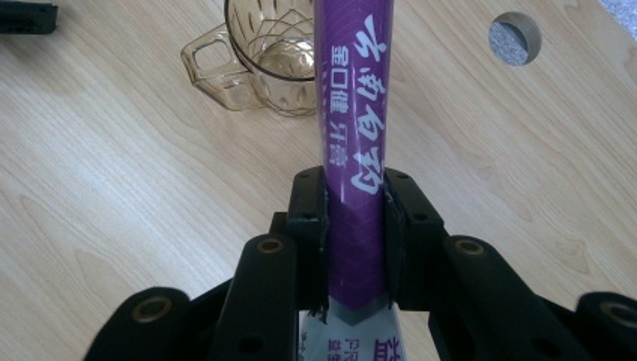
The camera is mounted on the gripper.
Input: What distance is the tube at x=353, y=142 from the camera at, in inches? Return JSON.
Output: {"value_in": 3.4}
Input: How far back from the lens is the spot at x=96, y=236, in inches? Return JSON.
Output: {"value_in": 9.9}
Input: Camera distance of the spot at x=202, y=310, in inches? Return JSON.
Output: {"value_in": 2.6}
